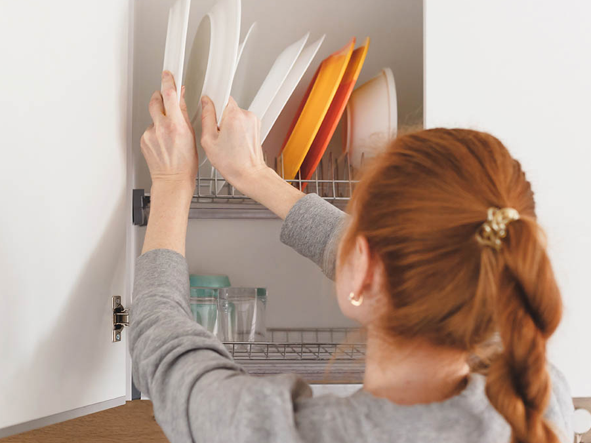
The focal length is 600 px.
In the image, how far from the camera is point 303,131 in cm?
94

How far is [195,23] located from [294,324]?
0.59 m

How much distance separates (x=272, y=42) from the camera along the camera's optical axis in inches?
44.3

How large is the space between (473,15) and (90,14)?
0.54 metres

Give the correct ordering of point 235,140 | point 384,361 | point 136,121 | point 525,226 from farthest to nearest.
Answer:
1. point 136,121
2. point 235,140
3. point 384,361
4. point 525,226

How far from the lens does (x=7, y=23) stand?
2.04 ft

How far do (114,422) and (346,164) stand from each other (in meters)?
0.73

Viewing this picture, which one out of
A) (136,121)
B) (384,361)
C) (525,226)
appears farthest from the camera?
(136,121)

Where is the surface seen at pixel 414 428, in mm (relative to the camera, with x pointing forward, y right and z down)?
(552, 110, 191)

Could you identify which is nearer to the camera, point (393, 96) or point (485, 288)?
point (485, 288)

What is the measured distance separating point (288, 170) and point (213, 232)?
0.24 m

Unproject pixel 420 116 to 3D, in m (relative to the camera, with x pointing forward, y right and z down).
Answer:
(1.07, 0.22, -0.19)

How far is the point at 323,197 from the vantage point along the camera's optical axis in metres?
0.98

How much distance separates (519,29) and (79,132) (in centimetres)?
64

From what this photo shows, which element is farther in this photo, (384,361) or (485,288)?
(384,361)

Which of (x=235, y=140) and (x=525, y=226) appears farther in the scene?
(x=235, y=140)

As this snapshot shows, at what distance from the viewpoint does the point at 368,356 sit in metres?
0.65

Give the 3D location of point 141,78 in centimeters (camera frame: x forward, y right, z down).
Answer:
(111, -28, -26)

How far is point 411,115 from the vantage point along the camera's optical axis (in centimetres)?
106

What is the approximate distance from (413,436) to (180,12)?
0.65 metres

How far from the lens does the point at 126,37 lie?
2.98 feet

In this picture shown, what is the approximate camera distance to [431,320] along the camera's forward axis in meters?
0.55

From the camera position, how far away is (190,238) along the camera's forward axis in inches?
44.6
